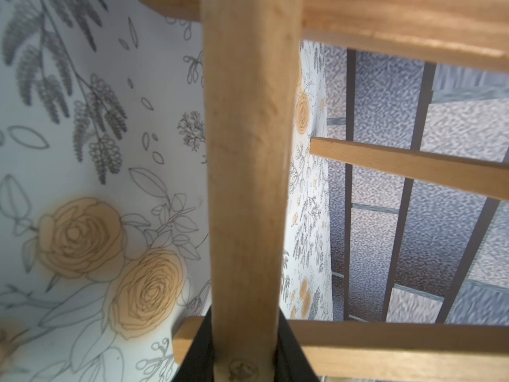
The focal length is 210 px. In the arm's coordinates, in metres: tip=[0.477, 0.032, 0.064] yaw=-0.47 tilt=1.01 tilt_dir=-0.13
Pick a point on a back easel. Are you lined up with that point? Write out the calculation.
Back easel: at (476, 33)
Spot straight below the gripper: (179, 280)
Error right in the picture ≈ 0.016 m
Error up in the picture ≈ 0.094 m
Picture right, in the arm's axes = (cos(yaw), sin(yaw)) = (cos(-0.47), sin(-0.47)) = (0.892, -0.453)
Picture up, in the arm's axes = (-sin(yaw), cos(yaw)) = (0.453, 0.892)
Move = error right × picture right + error up × picture up = 0.016 × (0.892, -0.453) + 0.094 × (0.453, 0.892) = (0.057, 0.077) m
Goal = tip + move = (0.477, 0.032) + (0.057, 0.077) = (0.534, 0.109) m
Length of the move = √(0.057² + 0.077²) = 0.096 m
Lined up (within 0.02 m)? 0.096 ≥ 0.02, so no
